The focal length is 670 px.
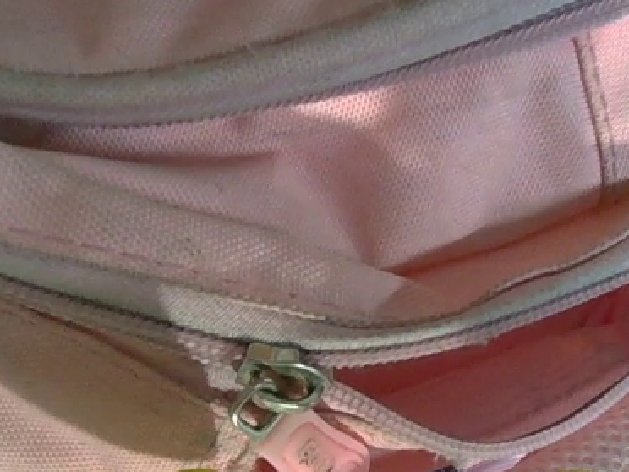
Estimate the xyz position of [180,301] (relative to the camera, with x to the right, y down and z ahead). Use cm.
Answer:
(-1.9, 1.0, 9.8)

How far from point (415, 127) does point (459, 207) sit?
0.62 inches

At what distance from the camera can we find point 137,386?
0.108 metres

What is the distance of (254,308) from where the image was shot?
98mm

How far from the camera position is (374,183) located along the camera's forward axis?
0.362ft

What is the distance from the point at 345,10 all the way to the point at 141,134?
0.036 meters

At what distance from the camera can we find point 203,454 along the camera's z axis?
10.9 centimetres

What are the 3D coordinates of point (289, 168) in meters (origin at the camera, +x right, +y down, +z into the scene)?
(-0.004, -0.011, 0.109)

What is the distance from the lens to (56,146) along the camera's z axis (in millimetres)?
106

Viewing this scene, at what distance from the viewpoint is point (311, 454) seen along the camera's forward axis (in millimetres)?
110

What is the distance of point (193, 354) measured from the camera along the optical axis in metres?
0.102

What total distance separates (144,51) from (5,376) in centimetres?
5.3

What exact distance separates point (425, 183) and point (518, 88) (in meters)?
0.021

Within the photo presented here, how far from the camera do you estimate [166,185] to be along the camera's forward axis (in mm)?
102

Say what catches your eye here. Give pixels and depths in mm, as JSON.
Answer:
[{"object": "partly unzipped pocket", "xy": [546, 359], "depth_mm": 127}]
